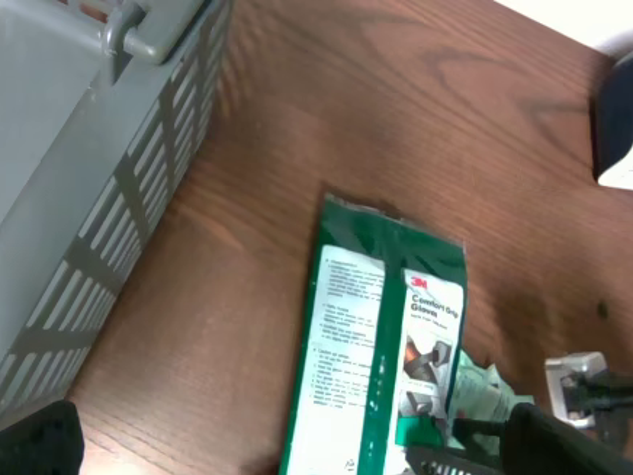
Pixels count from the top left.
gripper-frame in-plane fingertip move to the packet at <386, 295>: right: 0.076 m / down: 0.110 m
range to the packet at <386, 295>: 0.361 m
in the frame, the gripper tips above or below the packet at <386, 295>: below
